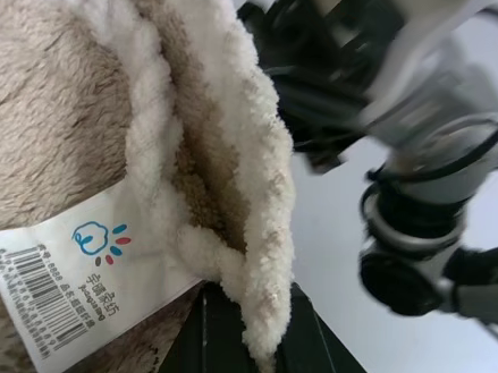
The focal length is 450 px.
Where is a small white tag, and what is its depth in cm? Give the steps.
Position in the image: (83, 276)
Edge pixels: (51, 219), (122, 332)
Size in pixels = sqrt((122 - 51)^2 + (332 - 219)^2) = 133 px
True size: about 3.2 cm
Depth = focal length * true size / size in pixels = 450 * 3.2 / 133 = 10.8 cm
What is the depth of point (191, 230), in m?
0.087
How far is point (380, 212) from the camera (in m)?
0.310
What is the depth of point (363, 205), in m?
0.333
